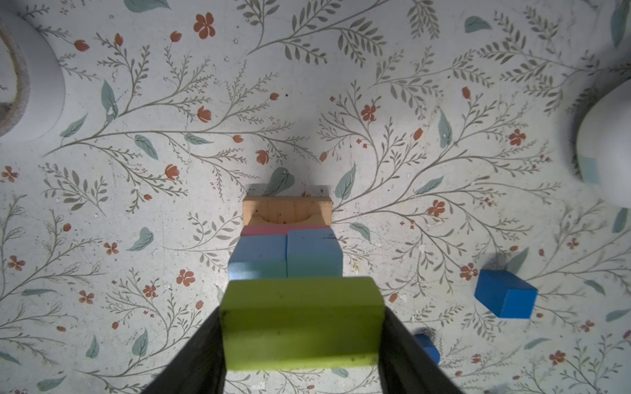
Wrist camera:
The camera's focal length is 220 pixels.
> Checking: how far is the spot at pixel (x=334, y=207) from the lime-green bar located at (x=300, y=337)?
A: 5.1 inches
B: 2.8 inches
A: 5.1 inches
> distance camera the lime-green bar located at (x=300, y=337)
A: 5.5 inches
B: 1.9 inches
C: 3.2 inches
C: 3.2 inches
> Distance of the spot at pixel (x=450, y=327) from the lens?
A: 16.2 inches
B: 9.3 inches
B: 9.3 inches
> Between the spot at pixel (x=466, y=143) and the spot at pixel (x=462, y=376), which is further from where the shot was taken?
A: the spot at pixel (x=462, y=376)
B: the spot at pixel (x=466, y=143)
A: the spot at pixel (x=462, y=376)
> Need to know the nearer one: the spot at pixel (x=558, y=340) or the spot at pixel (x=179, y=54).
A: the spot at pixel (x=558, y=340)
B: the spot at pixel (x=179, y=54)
B: the spot at pixel (x=179, y=54)
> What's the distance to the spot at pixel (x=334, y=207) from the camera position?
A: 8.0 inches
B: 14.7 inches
A: 8.0 inches
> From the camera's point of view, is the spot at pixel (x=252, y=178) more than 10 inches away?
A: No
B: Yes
A: No
